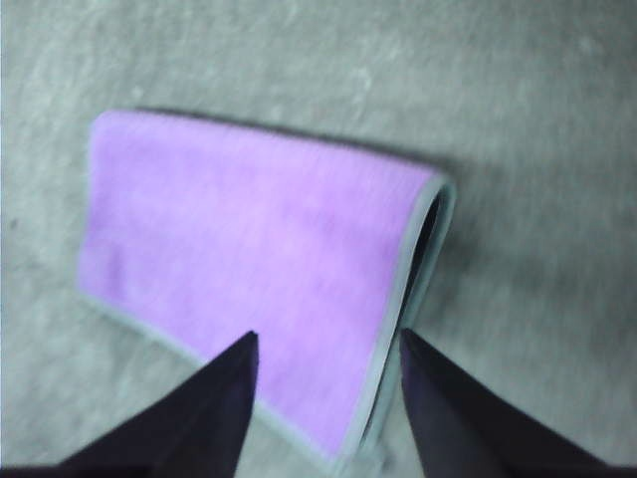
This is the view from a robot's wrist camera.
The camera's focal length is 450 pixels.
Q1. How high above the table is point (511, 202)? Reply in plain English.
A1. Point (511, 202) is 0 millimetres above the table.

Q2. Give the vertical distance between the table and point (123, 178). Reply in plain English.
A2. Point (123, 178) is 16 millimetres above the table.

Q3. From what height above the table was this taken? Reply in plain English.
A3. The camera is 173 millimetres above the table.

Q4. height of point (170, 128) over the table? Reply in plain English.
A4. Measured up from the table, point (170, 128) is at 16 millimetres.

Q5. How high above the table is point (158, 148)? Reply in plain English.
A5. Relative to the table, the height of point (158, 148) is 18 millimetres.

